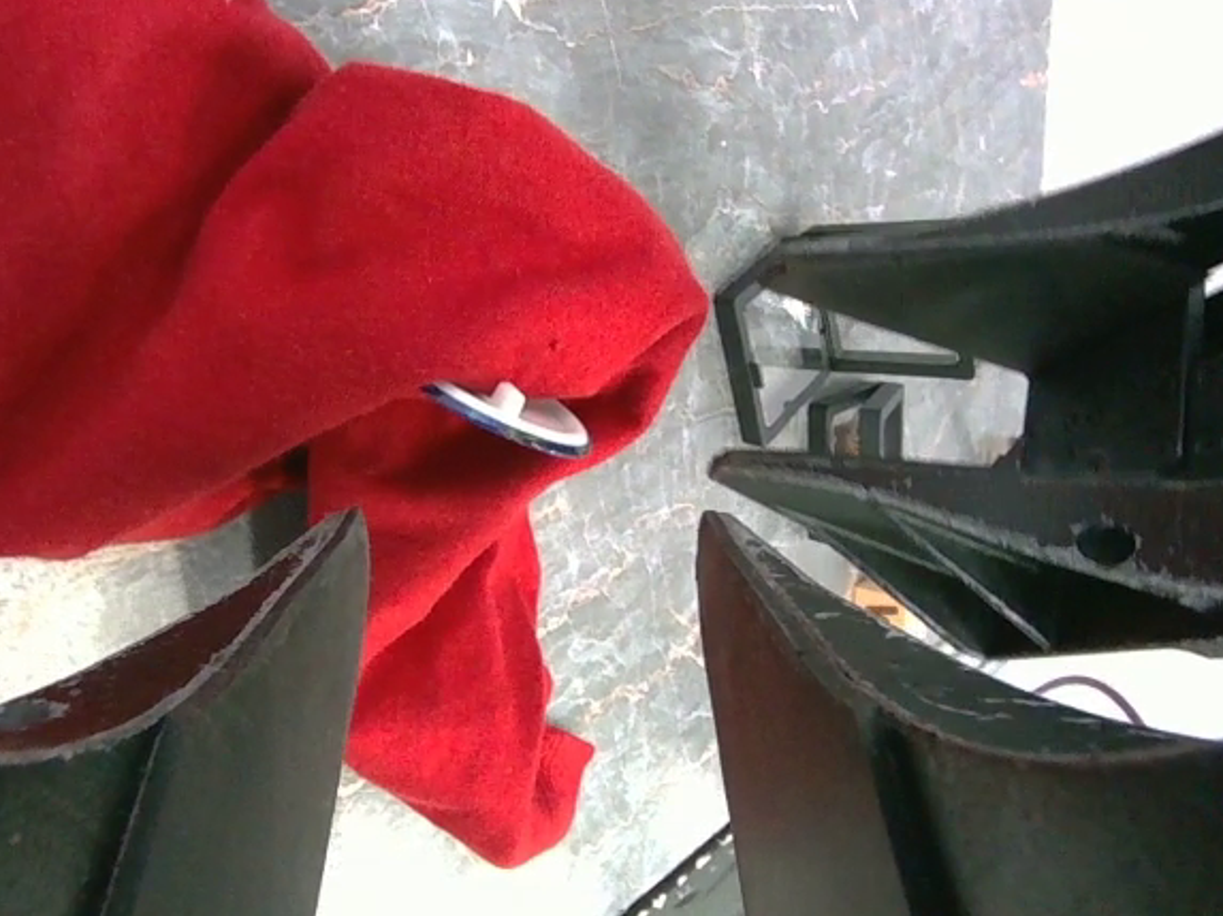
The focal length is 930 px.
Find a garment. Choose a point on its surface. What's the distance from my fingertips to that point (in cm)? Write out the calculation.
Where the fingertips would meet: at (532, 530), depth ≈ 14.9 cm
Garment: at (67, 253), depth ≈ 15.0 cm
Forward = object depth − fingertip depth = 15.0 − 14.9 = 0.1 cm
Right of the fingertips ≈ -7.6 cm
Down from the fingertips ≈ -4.5 cm
Straight-line distance = √(forward² + right² + down²) = √(0.1² + (-7.6)² + (-4.5)²) = 8.8 cm
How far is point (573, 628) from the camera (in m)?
0.321
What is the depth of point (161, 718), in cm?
7.0
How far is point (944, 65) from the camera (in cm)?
52.9
